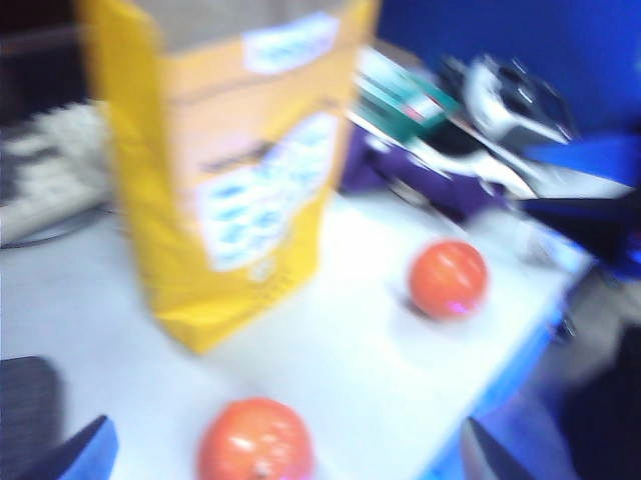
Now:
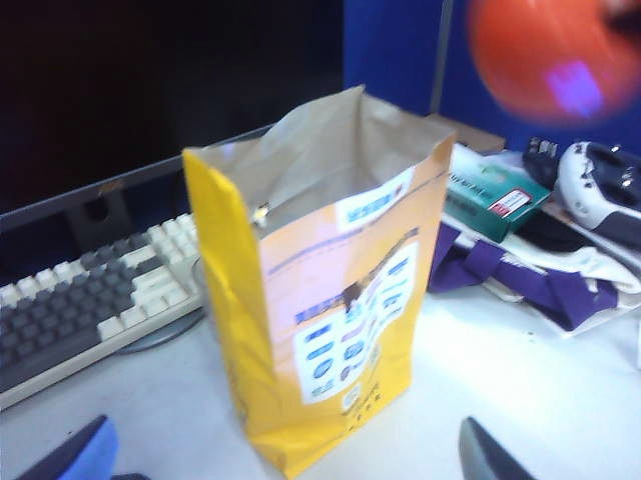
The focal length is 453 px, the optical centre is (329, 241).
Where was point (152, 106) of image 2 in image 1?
out of view
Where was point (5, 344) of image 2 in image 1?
out of view
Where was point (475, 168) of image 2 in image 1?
[390, 74]
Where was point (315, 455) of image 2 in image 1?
[227, 333]
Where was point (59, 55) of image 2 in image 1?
out of view
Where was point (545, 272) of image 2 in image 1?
[449, 177]
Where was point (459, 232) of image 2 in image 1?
[372, 134]
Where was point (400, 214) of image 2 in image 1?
[314, 70]
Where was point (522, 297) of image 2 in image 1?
[427, 200]
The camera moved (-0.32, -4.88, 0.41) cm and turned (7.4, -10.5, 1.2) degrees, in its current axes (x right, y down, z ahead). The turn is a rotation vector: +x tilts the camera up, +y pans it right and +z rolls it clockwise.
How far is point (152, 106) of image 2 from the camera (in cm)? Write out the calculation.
Match in image 1: out of view, so can't triangulate
Depth by eye ≈ 42.2 cm
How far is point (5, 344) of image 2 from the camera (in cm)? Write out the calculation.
Match in image 1: out of view, so can't triangulate
Depth by eye ≈ 44.4 cm
